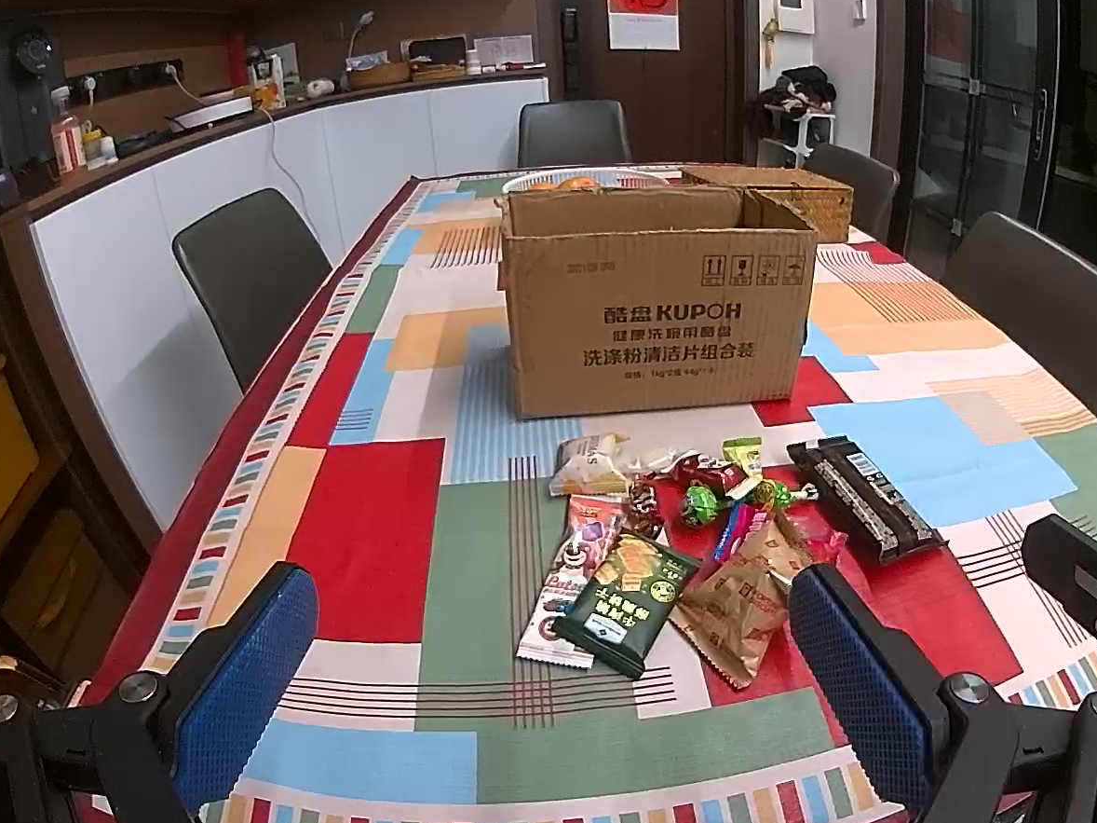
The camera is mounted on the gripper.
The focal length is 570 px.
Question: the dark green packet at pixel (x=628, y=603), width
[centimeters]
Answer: It's about 5 cm across.

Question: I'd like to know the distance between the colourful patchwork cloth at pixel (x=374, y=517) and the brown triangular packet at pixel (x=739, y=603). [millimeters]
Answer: Roughly 244 mm.

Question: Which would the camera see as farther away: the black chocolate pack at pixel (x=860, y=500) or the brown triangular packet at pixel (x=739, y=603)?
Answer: Farther: the black chocolate pack

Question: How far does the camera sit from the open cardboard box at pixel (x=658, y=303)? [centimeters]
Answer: Depth: 40 cm.

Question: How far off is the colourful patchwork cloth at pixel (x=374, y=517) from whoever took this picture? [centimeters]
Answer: Its depth is about 38 cm.

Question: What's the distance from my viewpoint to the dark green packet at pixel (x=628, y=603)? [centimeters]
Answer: Roughly 29 cm from the viewpoint.

